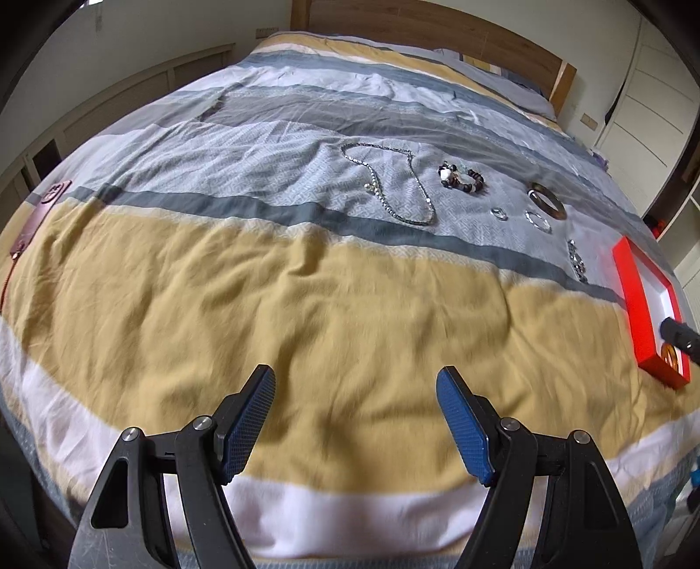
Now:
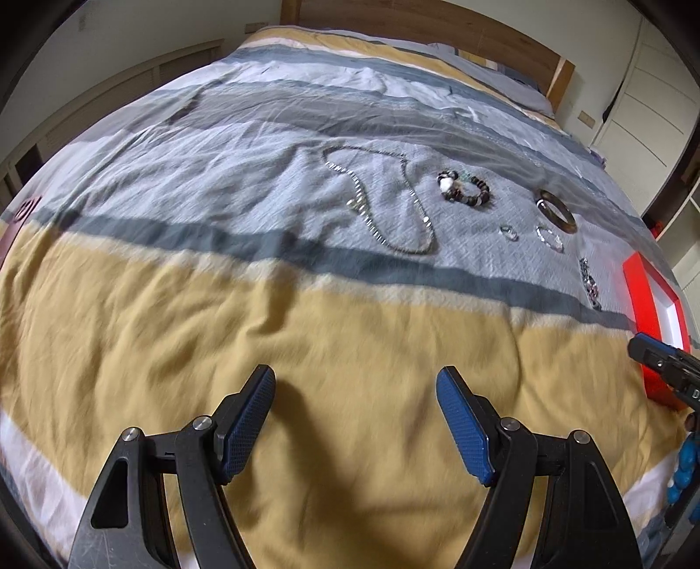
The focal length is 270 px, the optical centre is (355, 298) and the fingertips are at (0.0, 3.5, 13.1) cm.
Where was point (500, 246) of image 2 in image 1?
[490, 222]
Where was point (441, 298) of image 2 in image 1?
[439, 255]
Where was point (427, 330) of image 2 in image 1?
[429, 276]
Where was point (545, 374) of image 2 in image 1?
[531, 322]
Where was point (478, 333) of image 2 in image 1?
[471, 282]
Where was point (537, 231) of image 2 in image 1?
[526, 215]
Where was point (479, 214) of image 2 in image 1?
[473, 198]
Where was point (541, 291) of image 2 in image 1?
[527, 258]
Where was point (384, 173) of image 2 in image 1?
[393, 165]
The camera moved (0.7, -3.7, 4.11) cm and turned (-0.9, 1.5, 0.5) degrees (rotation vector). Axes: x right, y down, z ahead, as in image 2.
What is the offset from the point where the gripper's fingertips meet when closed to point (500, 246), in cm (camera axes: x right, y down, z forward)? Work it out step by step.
In image 1: (490, 222)
Lens distortion: too large to triangulate
Depth by eye ~ 20.3 cm
Right of the camera ~ 12.3 cm
Down from the camera ~ -4.5 cm
From the fingertips = (right, down, depth) - fingertips = (12.3, -4.5, 20.3) - (0.0, 3.5, 13.1) = (12.3, -8.0, 7.2) cm
Between the fingers? no
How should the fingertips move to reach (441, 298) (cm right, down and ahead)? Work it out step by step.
In image 1: (439, 255)
Lens distortion: small
Without the rotation = (439, 255) rotated by (0.9, -1.5, -0.5) degrees = (431, 250)
Parallax in y = 250 - 298 = -48 px
Pixels from centre = 250 - 298 = -48 px
Depth = (focal length * move down - pixels from centre * move ahead) / parallax = (270 * (-3.7) - (-48) * 4.11) / (-48) = (-999 - (-197.28)) / (-48) = -801.72 / (-48) = 16.7 cm
Right of the camera ~ 5.5 cm
Down from the camera ~ 0.0 cm
From the fingertips = (right, down, depth) - fingertips = (5.5, 0.0, 16.7) - (0.0, 3.5, 13.1) = (5.5, -3.5, 3.6) cm
Between the fingers? no
